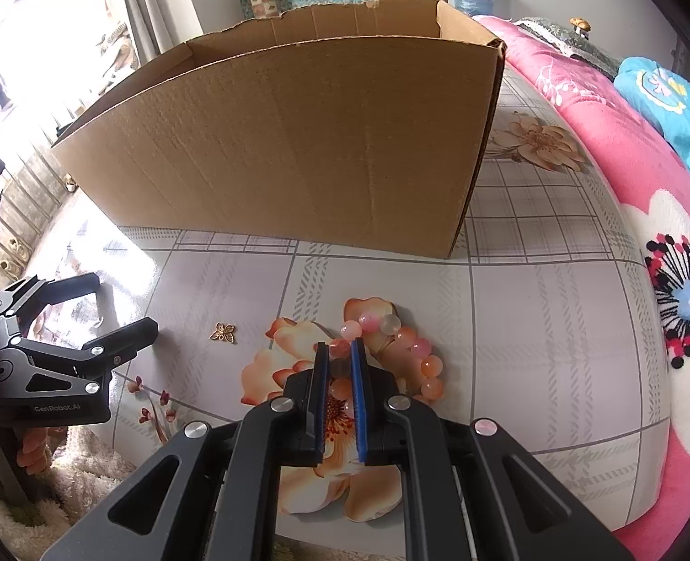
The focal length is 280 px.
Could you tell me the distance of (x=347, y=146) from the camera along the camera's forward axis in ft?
0.31

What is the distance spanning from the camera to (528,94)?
0.22 m

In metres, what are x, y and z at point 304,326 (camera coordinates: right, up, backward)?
(-0.020, -0.023, -0.138)

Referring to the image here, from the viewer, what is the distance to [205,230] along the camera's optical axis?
7.06 inches

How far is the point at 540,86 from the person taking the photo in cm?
25.9

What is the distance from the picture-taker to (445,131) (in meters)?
0.08

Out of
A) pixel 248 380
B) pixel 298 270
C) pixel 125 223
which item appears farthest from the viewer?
pixel 125 223

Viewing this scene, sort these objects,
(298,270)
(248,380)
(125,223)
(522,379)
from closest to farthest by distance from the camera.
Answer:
1. (522,379)
2. (248,380)
3. (298,270)
4. (125,223)

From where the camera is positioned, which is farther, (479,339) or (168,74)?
(168,74)

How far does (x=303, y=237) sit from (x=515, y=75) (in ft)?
1.23

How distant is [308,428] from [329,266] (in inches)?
3.76

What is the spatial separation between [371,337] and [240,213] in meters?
0.10

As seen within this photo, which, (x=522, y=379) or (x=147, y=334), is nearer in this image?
(x=522, y=379)

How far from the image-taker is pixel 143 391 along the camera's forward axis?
12.7 centimetres

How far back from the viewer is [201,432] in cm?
6.3

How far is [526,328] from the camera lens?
116mm

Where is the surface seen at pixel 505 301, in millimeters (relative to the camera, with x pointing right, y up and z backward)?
(82, -11, -126)

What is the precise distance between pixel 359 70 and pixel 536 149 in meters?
0.19

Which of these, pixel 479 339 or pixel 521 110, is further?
pixel 521 110

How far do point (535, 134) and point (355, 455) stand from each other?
0.27 metres

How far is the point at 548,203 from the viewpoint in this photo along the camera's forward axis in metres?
0.14

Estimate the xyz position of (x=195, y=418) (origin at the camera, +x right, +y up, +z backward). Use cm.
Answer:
(-7.7, -7.2, -11.9)

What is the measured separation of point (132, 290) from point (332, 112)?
18.6cm
